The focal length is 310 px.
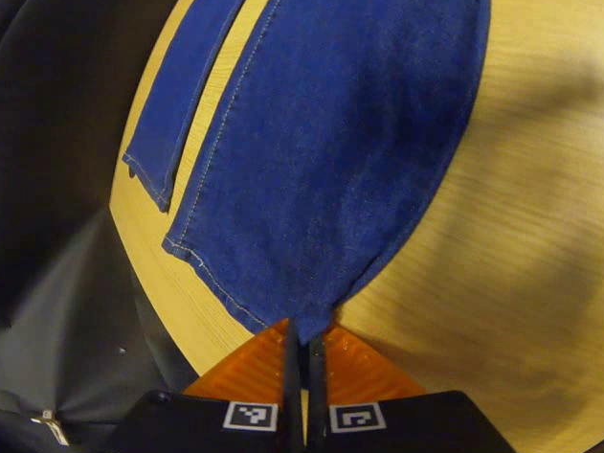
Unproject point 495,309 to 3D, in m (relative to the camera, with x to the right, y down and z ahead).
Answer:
(0.068, 0.037, 0.090)

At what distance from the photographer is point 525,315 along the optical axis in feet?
0.271

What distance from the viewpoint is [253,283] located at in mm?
177

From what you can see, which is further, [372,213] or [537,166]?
[372,213]

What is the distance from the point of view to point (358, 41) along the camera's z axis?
0.119 metres

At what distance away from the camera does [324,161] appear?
13.8cm

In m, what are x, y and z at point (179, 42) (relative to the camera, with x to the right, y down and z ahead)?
(-0.156, -0.251, 0.292)

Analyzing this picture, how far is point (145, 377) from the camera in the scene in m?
0.486

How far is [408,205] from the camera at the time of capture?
11.2cm

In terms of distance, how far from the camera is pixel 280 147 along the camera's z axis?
6.26 inches

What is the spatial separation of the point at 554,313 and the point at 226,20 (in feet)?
1.063

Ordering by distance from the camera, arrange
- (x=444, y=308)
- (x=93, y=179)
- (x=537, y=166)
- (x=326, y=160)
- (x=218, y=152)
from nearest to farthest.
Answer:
(x=537, y=166) < (x=444, y=308) < (x=326, y=160) < (x=218, y=152) < (x=93, y=179)

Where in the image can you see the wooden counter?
[589, 199]

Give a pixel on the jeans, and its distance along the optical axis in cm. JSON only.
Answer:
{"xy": [359, 104], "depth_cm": 12.2}

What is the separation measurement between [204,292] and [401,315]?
16.2cm

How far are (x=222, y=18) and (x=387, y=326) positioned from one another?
306mm

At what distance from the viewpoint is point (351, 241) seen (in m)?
0.127

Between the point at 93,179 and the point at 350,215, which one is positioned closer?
the point at 350,215

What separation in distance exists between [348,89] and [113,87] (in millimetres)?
485
